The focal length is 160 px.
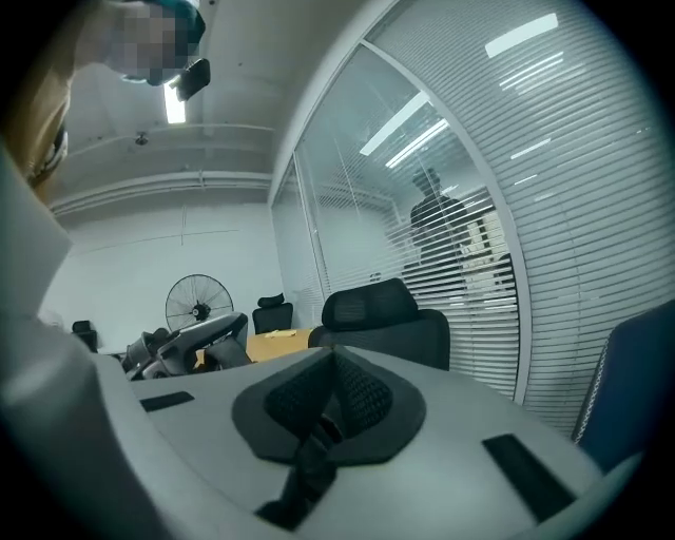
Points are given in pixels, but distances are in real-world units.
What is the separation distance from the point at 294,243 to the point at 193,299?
1253mm

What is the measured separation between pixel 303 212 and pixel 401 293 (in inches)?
42.37

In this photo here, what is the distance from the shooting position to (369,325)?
0.557 metres

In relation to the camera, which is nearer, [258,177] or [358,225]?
[358,225]

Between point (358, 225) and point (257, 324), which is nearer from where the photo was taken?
point (358, 225)

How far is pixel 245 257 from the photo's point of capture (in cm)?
213.1

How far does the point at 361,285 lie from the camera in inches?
33.23

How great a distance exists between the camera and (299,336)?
3.323 ft

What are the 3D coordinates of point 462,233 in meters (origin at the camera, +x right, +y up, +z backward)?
(0.389, 0.101, -0.409)

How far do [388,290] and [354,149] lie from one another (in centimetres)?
72.6

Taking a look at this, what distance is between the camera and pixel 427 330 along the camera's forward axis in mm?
448

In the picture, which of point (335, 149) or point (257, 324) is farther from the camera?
point (257, 324)

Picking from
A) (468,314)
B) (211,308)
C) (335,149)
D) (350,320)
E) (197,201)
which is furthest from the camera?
(197,201)

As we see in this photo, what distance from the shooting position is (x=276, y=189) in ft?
6.156

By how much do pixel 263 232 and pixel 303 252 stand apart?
1.320 metres

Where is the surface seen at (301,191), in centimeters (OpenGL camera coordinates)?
(-29.9, 64.3, -127.2)

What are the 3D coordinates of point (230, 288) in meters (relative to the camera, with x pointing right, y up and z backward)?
(-1.460, -0.307, -1.954)

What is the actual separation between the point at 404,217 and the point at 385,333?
0.438m

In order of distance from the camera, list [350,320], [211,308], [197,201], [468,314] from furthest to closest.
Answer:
1. [197,201]
2. [211,308]
3. [350,320]
4. [468,314]

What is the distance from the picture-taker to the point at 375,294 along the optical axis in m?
0.591

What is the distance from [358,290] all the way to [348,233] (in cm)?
36.4

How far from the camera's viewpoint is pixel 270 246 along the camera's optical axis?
2.320 m

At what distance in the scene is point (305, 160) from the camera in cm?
118.8
